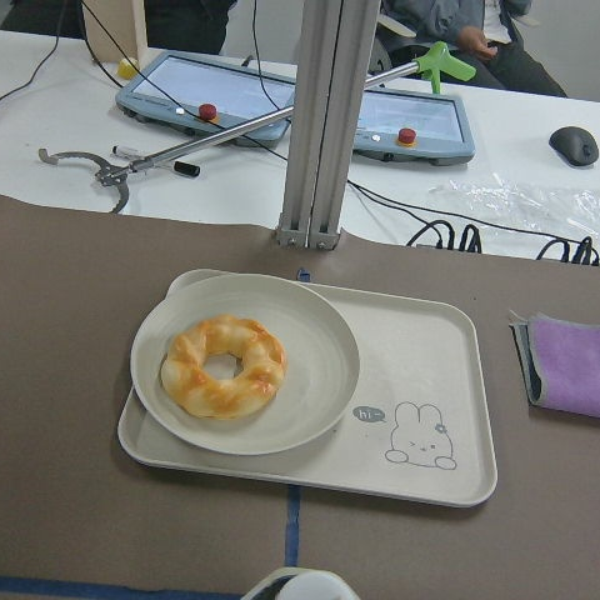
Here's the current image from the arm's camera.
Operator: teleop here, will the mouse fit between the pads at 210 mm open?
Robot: yes
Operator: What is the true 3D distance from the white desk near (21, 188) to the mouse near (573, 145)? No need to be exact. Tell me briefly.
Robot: Looks like 887 mm.
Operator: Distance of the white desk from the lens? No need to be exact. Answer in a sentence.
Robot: It's about 800 mm away.
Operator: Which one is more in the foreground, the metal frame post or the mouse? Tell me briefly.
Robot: the metal frame post
